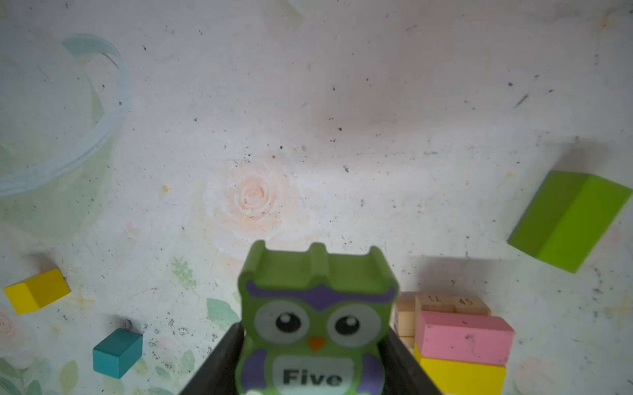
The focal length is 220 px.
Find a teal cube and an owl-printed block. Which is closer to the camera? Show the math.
Teal cube: pixel (117, 353), depth ~ 23.4 cm
Owl-printed block: pixel (317, 298), depth ~ 6.7 cm
Compare the depths: 6.7 < 23.4
Closer to the camera: owl-printed block
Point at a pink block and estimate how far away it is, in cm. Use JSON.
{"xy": [465, 338], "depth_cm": 16.1}
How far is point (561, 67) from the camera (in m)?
0.155
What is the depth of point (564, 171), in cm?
16.9
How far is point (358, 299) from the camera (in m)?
0.067
